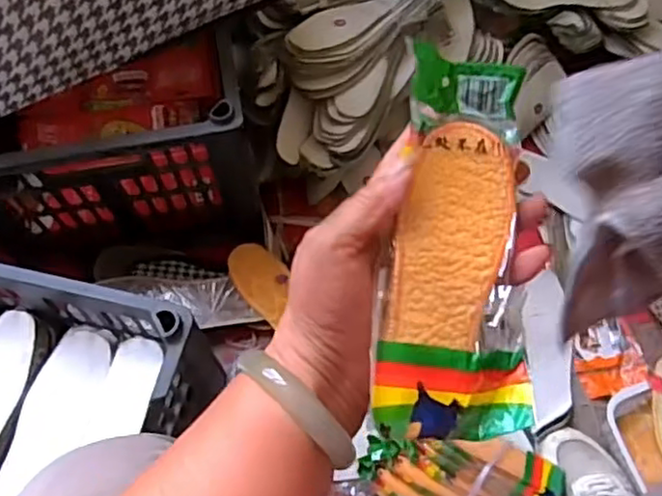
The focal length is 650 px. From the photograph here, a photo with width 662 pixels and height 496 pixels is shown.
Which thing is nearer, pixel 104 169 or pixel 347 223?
pixel 347 223

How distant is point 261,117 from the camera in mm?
844

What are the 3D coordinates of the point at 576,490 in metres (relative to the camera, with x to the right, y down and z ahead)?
(0.273, 0.270, 0.728)

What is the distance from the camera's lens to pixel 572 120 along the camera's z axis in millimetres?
296

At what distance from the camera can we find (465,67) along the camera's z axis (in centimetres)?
35.0

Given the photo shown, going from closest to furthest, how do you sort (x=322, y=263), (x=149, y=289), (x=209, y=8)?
1. (x=322, y=263)
2. (x=209, y=8)
3. (x=149, y=289)

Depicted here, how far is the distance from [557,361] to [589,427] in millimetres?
88

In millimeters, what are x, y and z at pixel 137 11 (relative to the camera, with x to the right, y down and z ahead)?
(-193, -237, 654)

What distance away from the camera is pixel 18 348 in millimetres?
649

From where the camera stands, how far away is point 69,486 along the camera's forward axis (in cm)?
33.3

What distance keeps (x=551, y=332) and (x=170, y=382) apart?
1.624 ft

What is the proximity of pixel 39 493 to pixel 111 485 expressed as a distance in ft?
0.123

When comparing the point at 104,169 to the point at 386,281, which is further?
the point at 104,169

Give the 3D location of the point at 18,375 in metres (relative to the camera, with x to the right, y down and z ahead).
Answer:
(-0.306, 0.125, 0.641)

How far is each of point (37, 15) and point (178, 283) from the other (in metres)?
0.370

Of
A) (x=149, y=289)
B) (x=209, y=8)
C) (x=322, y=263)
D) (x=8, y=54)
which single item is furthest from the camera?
(x=149, y=289)

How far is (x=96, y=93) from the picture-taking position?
3.093 ft

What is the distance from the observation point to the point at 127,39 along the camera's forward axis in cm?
68.5

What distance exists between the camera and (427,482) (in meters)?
0.720

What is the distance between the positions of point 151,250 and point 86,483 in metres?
0.587

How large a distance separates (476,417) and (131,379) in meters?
0.419

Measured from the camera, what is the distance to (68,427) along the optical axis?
623mm
